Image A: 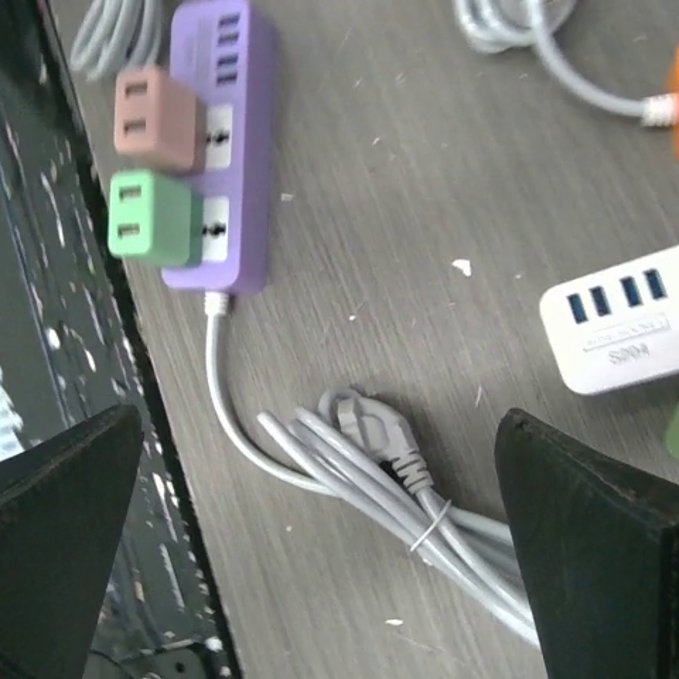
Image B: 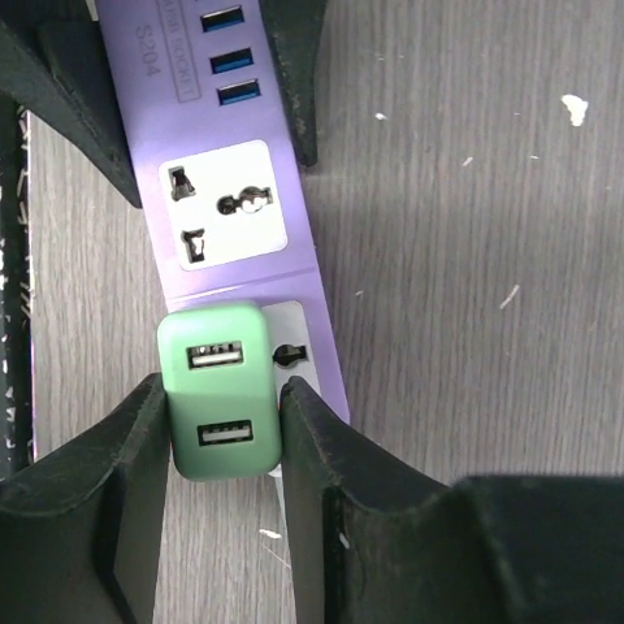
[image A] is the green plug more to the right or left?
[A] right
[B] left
B
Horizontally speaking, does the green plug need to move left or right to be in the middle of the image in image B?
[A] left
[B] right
B
